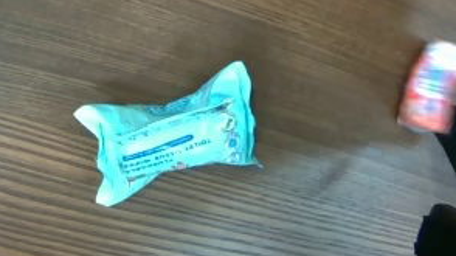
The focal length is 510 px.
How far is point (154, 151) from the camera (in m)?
0.33
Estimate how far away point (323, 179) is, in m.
0.42
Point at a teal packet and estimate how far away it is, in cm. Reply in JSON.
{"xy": [190, 132], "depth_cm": 33.6}
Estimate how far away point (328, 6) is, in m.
0.40
